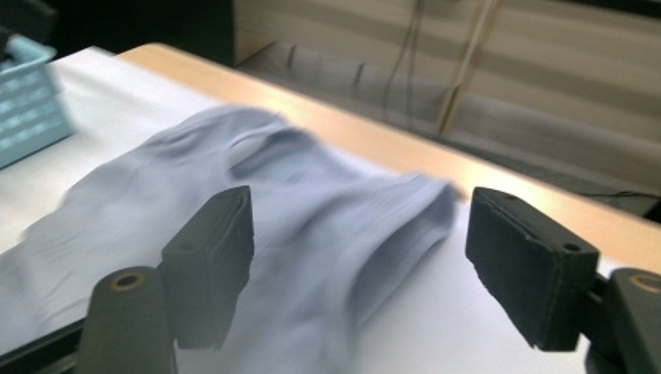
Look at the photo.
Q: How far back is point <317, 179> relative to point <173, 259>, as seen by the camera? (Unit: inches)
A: 10.1
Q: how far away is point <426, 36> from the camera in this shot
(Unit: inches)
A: 49.7
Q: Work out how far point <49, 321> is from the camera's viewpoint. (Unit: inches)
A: 7.7
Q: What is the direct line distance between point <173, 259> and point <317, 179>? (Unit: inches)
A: 10.2
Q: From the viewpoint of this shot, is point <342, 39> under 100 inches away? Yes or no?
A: Yes.
